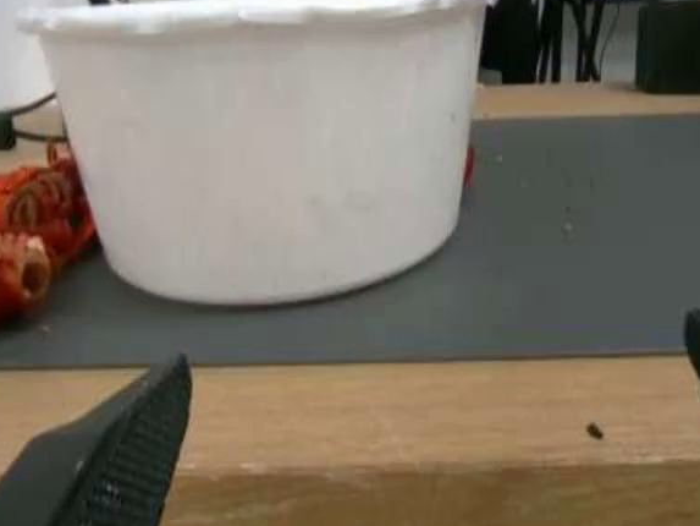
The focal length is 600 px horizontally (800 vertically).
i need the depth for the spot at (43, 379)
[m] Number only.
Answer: 0.214
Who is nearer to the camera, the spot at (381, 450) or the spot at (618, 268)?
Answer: spot at (381, 450)
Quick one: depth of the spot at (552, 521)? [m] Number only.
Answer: 0.164
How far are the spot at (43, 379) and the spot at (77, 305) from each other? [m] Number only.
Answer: 0.051
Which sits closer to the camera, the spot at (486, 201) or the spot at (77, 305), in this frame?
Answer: spot at (77, 305)
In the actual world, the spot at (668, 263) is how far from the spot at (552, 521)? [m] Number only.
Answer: 0.143
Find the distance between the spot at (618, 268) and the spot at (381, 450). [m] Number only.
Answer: 0.150
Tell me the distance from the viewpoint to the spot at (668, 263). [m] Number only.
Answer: 0.263
